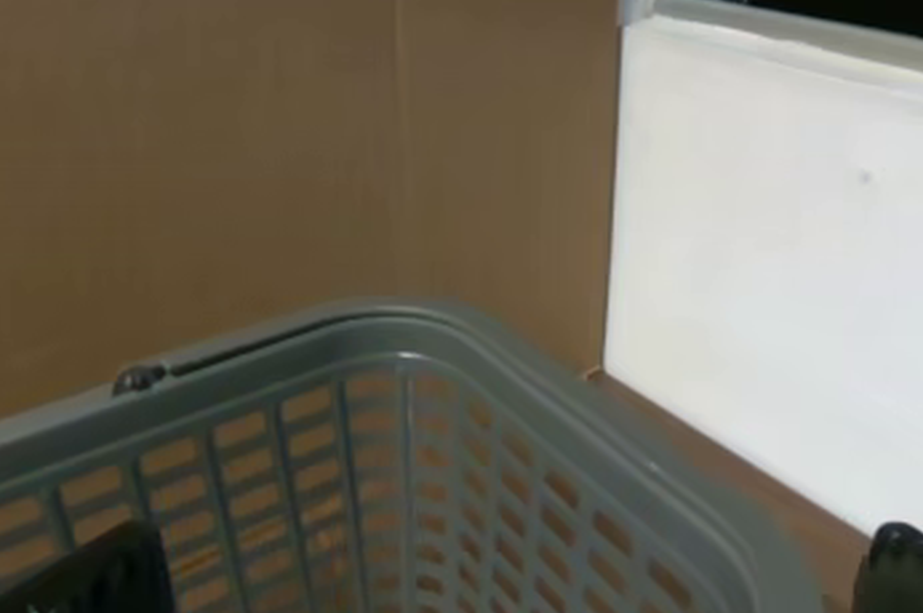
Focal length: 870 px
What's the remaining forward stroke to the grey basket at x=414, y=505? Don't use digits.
three hundred fourteen millimetres
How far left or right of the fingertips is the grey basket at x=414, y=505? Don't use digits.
left by fifty-three millimetres
